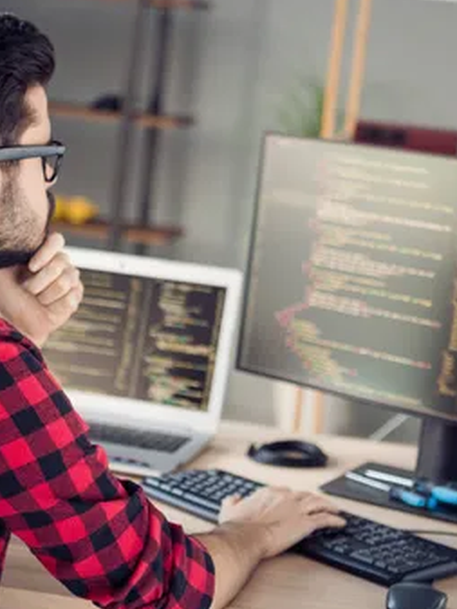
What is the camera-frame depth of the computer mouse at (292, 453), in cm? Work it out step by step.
Opposite edges: (246, 452), (328, 456)
Actual span parallel to the image plane ≈ 12.4 cm
Span in the image = √((328 − 246)² + (456 − 452)²) = 82 px
Focal length ≈ 1270 px
Depth = focal length × actual span / span in the image = 1270 × 12.4 / 82 = 192.0 cm
